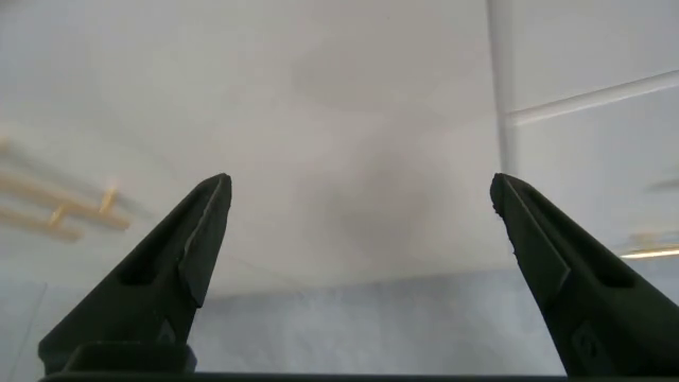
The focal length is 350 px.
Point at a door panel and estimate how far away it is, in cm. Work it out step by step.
Location: (350, 126)
Edge pixels: (25, 147), (497, 147)
Apparent size = 497 − 25 = 472 px
Physical size ≈ 36.5 cm
Distance from the camera = focal length × physical size / apparent size = 350 × 36.5 / 472 = 27.1 cm
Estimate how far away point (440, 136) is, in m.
0.265
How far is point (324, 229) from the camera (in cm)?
42.0
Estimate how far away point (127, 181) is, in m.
0.310
